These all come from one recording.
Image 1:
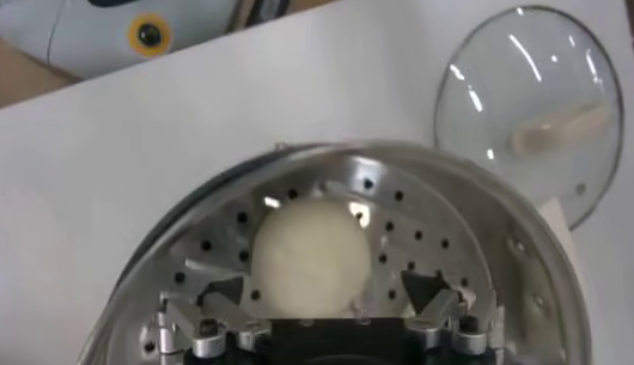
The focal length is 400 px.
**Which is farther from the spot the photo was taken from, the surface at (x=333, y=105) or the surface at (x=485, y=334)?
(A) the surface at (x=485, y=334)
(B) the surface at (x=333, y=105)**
B

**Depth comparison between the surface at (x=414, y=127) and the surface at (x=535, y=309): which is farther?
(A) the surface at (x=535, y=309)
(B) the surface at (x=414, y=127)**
B

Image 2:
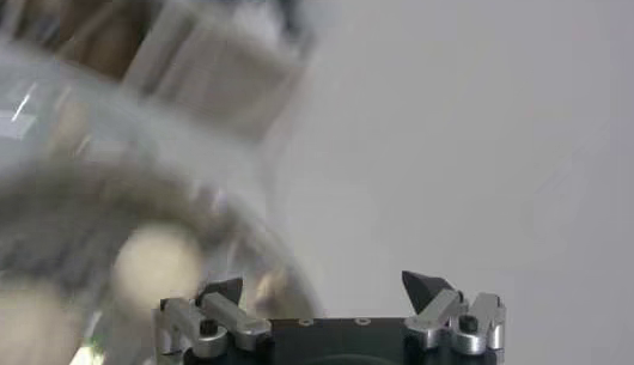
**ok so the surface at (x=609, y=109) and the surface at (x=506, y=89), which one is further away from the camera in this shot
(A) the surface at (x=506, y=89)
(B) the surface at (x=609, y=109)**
A

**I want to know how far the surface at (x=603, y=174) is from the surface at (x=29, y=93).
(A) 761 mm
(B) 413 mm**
A

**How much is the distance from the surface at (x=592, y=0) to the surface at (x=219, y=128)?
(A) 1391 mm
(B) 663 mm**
B

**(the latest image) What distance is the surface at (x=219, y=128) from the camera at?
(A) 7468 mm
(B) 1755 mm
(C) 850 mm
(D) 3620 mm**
C

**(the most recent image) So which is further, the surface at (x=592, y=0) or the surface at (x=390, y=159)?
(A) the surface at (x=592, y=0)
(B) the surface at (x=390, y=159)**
B

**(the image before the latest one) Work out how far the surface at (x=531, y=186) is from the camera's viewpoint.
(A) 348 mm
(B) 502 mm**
B

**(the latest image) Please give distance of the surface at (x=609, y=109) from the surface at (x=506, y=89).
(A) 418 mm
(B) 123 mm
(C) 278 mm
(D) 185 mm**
B

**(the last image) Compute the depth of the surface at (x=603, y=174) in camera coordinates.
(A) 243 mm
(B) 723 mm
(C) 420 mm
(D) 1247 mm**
C

